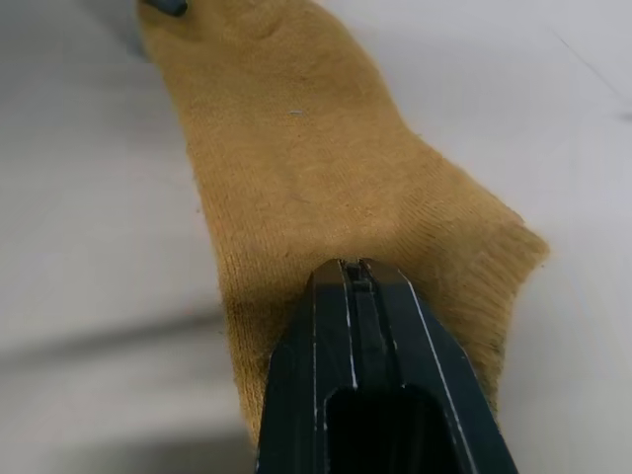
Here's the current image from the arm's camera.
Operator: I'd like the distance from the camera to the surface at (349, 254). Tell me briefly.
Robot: Maybe 3.9 inches.
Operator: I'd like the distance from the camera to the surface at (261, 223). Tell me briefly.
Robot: Maybe 3.8 inches.
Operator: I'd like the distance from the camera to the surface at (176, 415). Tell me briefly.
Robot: Maybe 3.3 inches.
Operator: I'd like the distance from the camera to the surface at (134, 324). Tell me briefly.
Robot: Maybe 3.5 inches.
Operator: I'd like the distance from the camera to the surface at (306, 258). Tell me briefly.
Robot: Maybe 3.8 inches.
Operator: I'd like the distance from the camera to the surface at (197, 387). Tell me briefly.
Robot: Maybe 3.4 inches.
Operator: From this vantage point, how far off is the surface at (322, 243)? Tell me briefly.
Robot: Its depth is about 3.9 inches.
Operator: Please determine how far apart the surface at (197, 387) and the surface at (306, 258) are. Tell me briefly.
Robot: ~1.5 inches
